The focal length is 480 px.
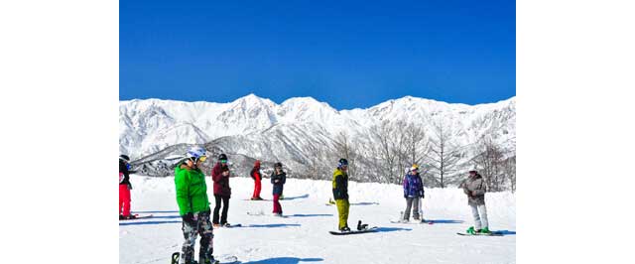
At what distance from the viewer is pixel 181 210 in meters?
6.75

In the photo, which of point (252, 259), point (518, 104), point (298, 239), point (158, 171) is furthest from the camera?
point (158, 171)

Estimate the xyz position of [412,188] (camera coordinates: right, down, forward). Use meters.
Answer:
(2.61, 1.54, 13.27)

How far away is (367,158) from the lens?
2472 inches

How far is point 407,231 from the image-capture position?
11.6m

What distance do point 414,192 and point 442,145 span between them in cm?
4293

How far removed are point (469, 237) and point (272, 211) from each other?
708 centimetres

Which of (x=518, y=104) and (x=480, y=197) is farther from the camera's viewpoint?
(x=480, y=197)

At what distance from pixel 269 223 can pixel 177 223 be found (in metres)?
2.38

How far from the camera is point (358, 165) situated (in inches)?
2249

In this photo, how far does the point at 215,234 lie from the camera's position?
1060 centimetres

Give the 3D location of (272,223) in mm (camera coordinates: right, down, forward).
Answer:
(-1195, 2429, 12750)

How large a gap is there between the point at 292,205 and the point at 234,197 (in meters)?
4.53

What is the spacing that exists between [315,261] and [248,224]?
16.1 feet

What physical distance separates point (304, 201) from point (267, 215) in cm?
570

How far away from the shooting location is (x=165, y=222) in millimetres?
12641

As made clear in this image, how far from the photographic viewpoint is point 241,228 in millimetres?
11664

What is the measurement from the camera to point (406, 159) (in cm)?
5431

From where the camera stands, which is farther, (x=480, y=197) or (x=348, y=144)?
(x=348, y=144)

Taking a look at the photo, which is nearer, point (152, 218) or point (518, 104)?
point (518, 104)

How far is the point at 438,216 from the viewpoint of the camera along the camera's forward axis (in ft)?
51.6

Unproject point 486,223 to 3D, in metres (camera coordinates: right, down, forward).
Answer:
(3.93, 2.13, 11.19)

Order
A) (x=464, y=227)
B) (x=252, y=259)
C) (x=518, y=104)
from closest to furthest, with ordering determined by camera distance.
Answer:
1. (x=518, y=104)
2. (x=252, y=259)
3. (x=464, y=227)
